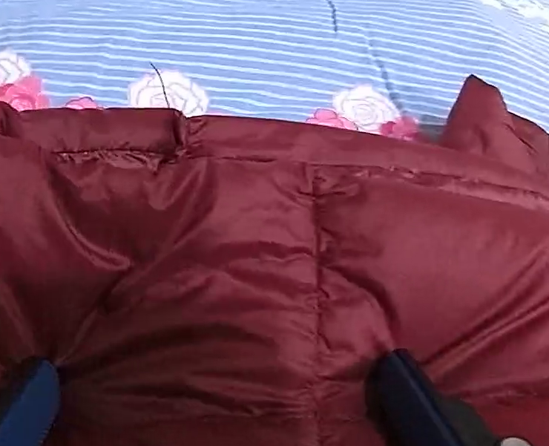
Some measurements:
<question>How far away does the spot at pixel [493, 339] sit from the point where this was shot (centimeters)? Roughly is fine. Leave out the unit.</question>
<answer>11</answer>
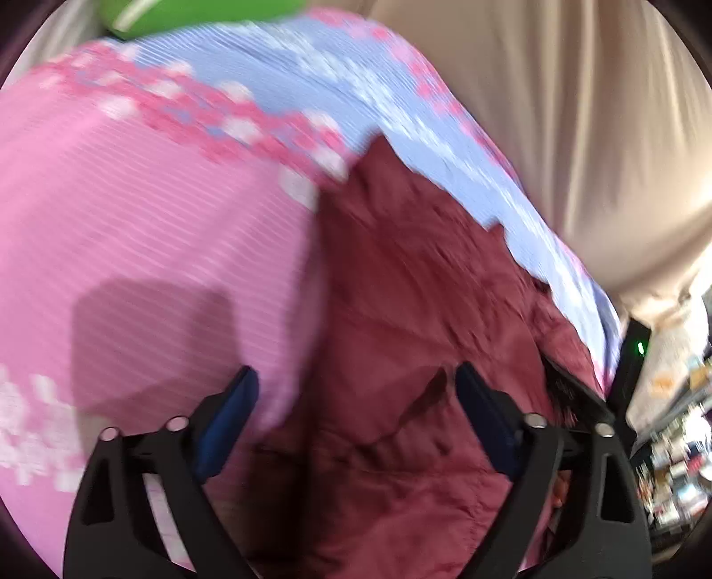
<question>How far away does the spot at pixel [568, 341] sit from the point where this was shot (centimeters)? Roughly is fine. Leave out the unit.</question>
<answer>29</answer>
